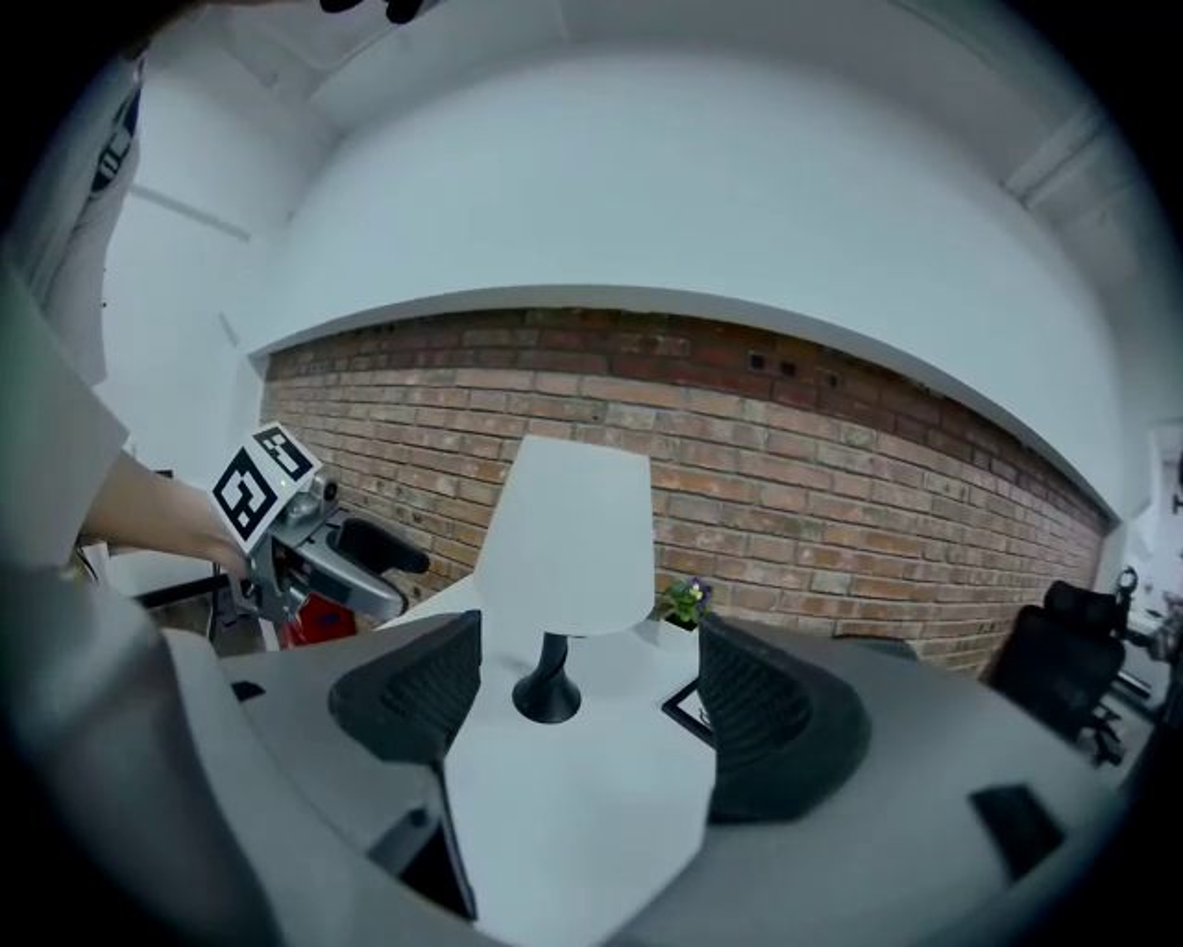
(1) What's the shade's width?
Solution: Roughly 6.6 inches.
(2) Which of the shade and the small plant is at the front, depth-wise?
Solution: The shade.
